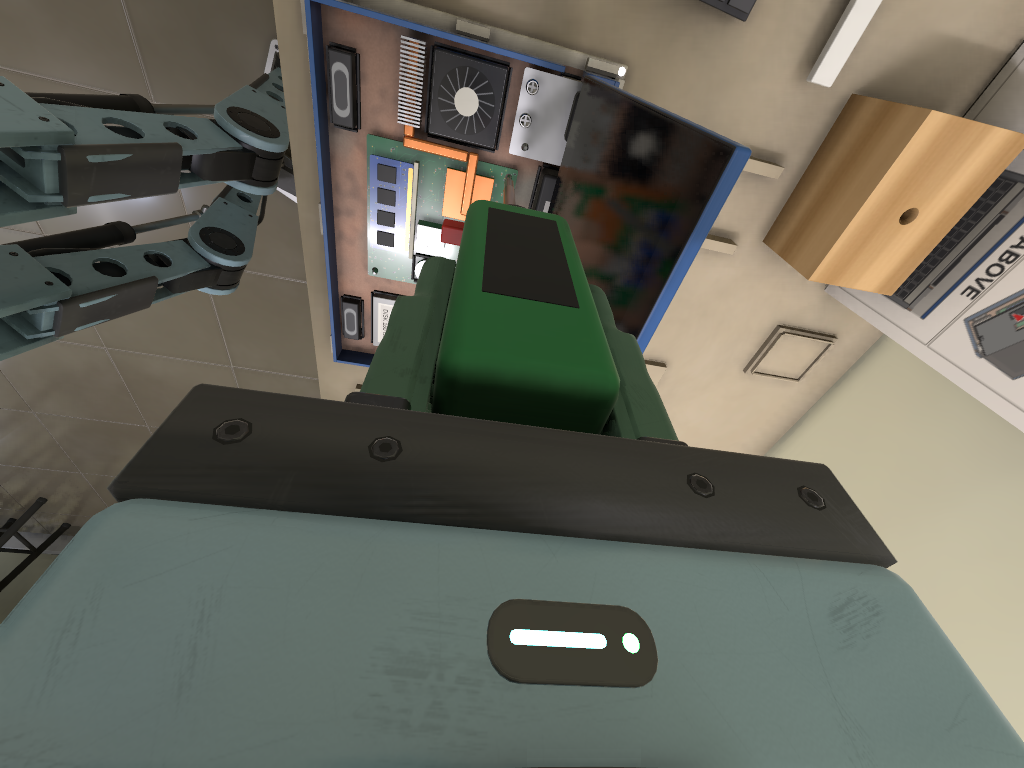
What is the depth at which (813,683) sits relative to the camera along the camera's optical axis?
1.84 inches

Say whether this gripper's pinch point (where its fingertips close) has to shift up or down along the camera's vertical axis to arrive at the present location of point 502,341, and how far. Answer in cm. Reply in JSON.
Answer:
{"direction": "down", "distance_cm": 2.3}

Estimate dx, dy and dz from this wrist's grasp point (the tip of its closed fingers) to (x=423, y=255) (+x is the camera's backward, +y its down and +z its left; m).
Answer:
(-0.183, -0.072, 0.072)

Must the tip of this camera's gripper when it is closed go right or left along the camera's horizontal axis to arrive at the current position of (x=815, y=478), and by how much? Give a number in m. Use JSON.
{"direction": "right", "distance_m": 0.055}

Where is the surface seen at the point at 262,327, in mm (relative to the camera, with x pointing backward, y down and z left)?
(-1362, -188, 832)

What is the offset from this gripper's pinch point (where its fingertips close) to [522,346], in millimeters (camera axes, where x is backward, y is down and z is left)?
(60, 24, -2)

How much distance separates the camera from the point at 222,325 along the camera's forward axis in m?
1.355

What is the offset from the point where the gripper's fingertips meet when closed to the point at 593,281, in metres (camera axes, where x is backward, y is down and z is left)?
(-0.064, -0.021, -0.042)

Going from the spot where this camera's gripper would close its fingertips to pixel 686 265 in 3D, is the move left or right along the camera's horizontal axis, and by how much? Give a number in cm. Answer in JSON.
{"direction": "right", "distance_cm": 6.4}

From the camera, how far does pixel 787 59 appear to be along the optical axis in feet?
0.874

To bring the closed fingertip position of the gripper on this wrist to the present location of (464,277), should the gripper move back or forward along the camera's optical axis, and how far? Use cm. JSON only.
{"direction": "back", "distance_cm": 4.0}

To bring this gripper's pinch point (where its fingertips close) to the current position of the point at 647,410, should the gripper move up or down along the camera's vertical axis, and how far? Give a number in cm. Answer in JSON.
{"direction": "down", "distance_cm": 3.9}

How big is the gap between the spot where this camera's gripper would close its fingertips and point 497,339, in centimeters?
6.4

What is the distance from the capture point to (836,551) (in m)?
0.062

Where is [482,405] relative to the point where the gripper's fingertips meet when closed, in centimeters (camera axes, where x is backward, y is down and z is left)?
(6.0, 3.7, 0.7)

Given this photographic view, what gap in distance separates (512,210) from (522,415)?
0.097m

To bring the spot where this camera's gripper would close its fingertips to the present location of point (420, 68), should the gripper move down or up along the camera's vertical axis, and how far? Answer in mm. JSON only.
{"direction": "up", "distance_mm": 158}

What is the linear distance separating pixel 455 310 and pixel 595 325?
35 millimetres

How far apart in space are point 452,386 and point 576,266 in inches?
2.60

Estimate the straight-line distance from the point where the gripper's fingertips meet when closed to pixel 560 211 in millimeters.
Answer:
147
